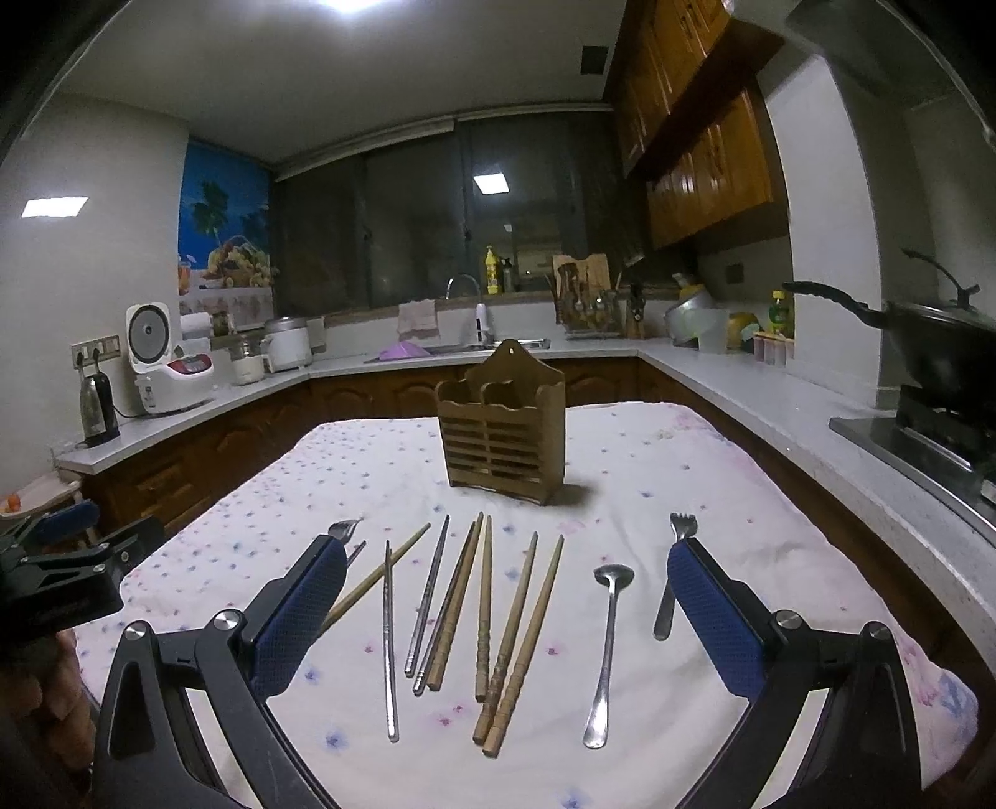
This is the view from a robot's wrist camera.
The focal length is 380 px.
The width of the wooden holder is 6.2 inches.
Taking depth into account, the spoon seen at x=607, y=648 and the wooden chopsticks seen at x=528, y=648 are 2.2 inches apart.
